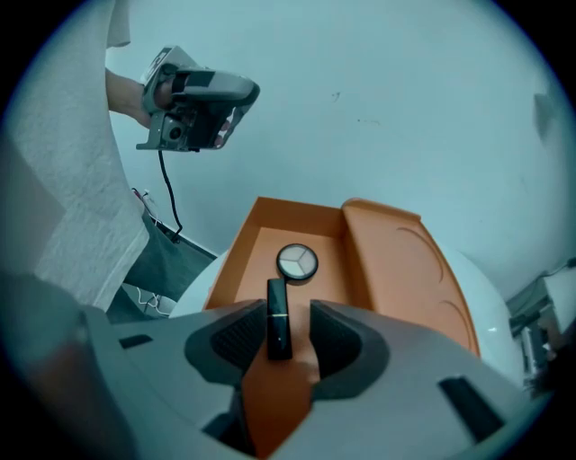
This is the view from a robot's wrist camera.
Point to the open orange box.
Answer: x=247, y=256
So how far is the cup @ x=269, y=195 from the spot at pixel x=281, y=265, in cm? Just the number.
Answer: can't see any cup
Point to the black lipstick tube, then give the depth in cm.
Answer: x=278, y=330, 12.0 centimeters
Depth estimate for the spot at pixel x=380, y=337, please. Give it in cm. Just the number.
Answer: 4.8
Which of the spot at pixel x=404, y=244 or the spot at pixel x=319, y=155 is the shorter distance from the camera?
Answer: spot at pixel x=404, y=244
